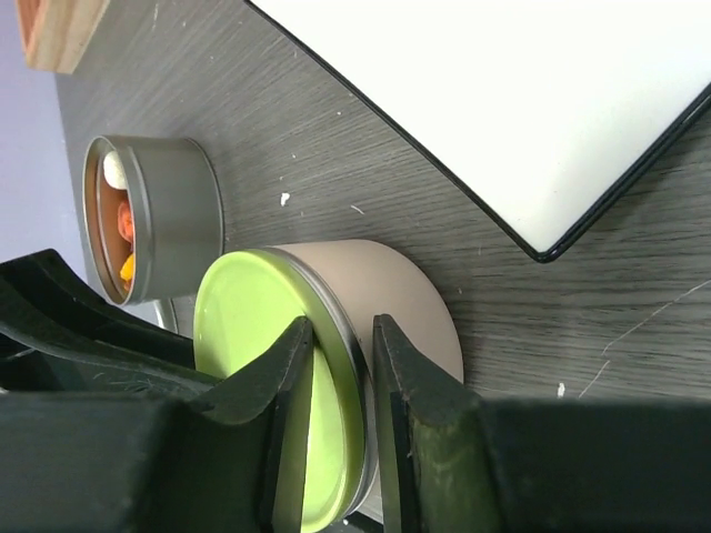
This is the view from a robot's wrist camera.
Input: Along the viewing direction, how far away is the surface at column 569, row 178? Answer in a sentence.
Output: That's 125 mm.
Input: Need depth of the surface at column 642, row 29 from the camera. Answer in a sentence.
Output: The depth is 112 mm.
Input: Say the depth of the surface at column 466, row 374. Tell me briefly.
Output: Maybe 188 mm.
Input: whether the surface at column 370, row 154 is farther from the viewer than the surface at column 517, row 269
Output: yes
